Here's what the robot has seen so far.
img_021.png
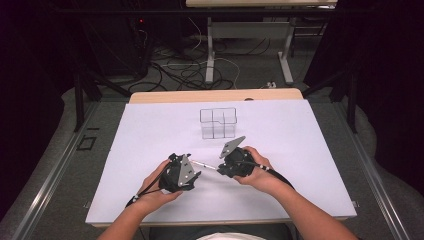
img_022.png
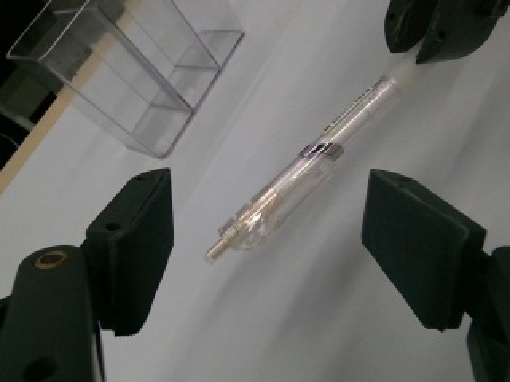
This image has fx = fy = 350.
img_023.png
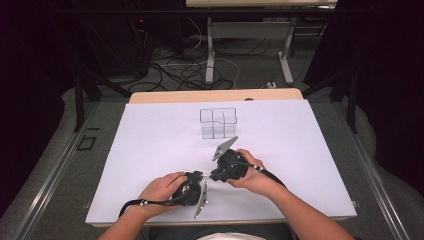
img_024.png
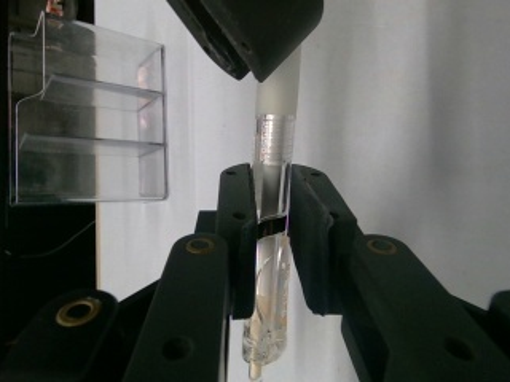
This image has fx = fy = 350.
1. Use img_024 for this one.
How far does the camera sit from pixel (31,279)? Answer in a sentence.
The depth of pixel (31,279) is 144.4 cm.
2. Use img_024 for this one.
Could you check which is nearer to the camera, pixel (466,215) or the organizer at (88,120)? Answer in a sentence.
In the comparison between pixel (466,215) and the organizer at (88,120), the closer to the camera is pixel (466,215).
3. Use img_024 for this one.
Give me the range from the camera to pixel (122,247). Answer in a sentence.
The distance between the camera and pixel (122,247) comes out to 35.8 cm.
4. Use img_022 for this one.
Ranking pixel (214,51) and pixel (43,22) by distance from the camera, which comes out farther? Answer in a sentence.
Seen from the camera, of pixel (214,51) and pixel (43,22) the further one is pixel (214,51).
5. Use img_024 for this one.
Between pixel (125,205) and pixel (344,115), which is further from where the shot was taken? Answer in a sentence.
Given pixel (344,115) and pixel (125,205), the farther one from the lens is pixel (125,205).
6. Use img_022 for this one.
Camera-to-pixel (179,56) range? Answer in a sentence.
Measured from the camera, pixel (179,56) is 23.8 cm away.
